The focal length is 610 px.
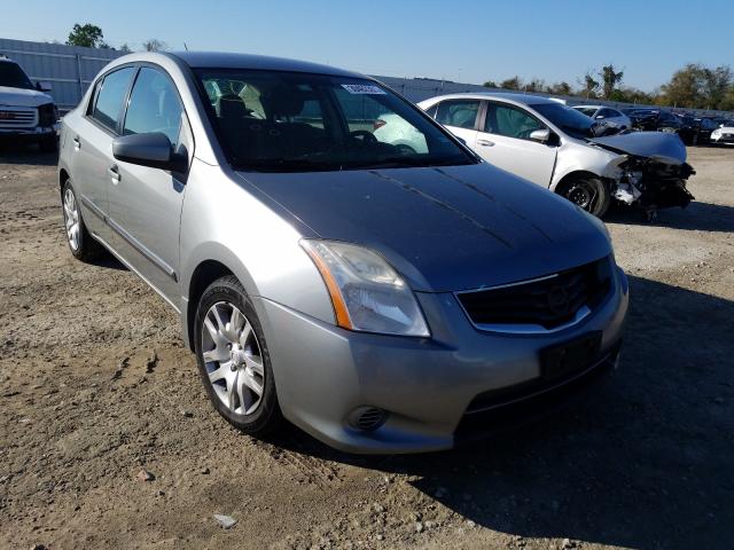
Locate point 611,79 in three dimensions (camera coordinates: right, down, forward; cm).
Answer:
(2985, -2384, 7481)

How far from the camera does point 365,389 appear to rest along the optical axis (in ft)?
7.13

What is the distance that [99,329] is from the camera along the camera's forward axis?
3.89m

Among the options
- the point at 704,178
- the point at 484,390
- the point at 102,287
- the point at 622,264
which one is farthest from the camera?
the point at 704,178

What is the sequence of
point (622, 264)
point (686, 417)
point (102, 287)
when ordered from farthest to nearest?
point (622, 264)
point (102, 287)
point (686, 417)

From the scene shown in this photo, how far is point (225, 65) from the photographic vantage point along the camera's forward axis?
11.6ft

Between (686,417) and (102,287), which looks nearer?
(686,417)

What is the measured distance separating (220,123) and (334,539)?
2.02 metres

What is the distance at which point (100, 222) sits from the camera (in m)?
4.22

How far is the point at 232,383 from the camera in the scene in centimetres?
273

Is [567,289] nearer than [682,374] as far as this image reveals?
Yes

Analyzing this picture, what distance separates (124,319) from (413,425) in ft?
8.33

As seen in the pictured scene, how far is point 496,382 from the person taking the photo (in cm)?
223

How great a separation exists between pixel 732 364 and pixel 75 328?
4093mm

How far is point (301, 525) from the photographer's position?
2270mm

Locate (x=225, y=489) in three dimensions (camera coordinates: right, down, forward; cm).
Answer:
(-56, 86, 245)

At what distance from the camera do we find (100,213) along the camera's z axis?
164 inches

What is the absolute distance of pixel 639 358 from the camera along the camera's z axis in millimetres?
3771

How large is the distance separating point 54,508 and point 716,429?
299cm

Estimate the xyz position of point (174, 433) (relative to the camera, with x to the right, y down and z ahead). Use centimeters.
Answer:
(-88, 72, 280)

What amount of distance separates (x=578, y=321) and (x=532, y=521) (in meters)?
0.81

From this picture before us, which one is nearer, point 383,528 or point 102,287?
point 383,528

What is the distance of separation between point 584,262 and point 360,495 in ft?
4.42
